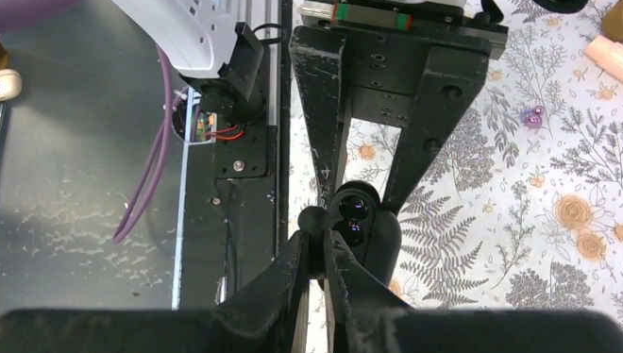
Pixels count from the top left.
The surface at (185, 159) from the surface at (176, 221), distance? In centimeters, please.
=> 8
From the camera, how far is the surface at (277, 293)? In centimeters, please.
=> 9
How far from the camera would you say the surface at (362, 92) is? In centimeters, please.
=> 21
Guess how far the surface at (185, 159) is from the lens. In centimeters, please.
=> 56
